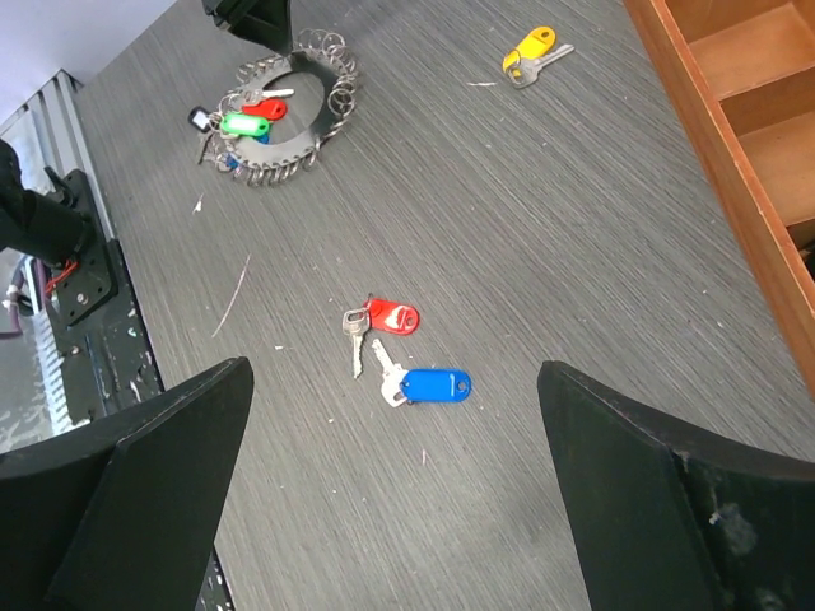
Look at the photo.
the blue-tagged key seen at 423,385 depth value - 343 millimeters
the red tag seen at 273,108 depth value - 492 millimeters
the green-tagged key seen at 238,124 depth value - 491 millimeters
